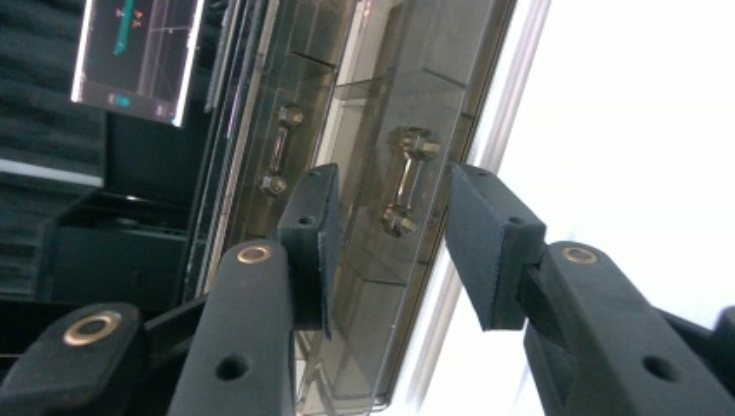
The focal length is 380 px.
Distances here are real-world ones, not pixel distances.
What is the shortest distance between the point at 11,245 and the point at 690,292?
2.031m

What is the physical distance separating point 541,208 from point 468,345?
0.065 metres

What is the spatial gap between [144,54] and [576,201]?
4.960ft

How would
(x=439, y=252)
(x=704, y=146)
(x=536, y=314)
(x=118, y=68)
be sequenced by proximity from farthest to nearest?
(x=118, y=68) > (x=439, y=252) > (x=704, y=146) > (x=536, y=314)

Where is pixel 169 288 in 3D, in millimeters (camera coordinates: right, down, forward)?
(-630, 254, 1186)

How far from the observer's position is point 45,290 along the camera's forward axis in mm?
1077

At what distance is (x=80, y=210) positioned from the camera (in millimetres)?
1250

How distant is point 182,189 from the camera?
152.6 centimetres

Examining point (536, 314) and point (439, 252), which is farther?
point (439, 252)

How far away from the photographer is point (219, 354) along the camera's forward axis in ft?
0.172

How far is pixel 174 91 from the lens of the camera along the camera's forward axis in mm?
1314

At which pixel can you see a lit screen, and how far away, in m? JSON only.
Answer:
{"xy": [139, 52], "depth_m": 1.269}

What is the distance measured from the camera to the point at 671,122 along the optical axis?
0.342ft

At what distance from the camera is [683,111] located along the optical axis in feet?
0.335

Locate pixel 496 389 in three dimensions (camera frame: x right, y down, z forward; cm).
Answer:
(4.9, 6.8, 14.1)

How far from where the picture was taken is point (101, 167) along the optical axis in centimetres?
145.0

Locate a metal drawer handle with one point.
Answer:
(404, 182)

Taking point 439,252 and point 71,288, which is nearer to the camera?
point 439,252

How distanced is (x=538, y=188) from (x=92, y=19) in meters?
1.559
